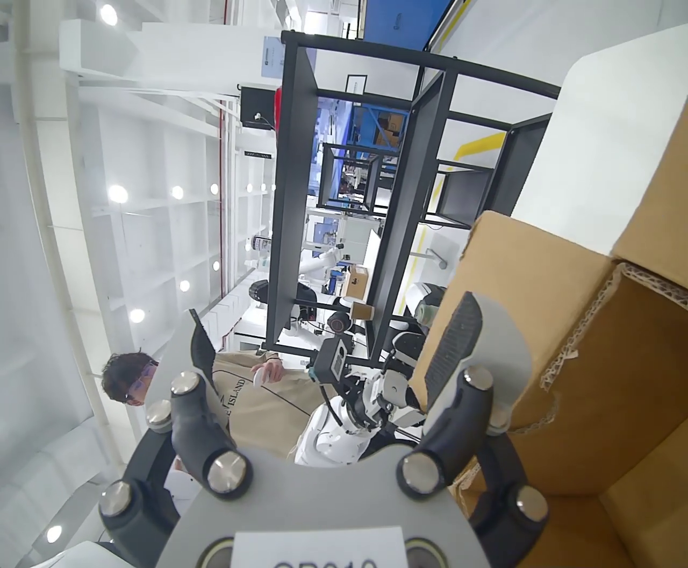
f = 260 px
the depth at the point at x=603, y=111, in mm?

~293 mm

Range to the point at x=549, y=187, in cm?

~38 cm

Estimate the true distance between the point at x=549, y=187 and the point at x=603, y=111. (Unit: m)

~0.12 m

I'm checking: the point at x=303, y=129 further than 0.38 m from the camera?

Yes

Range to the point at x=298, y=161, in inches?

~27 in

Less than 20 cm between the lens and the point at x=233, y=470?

Yes

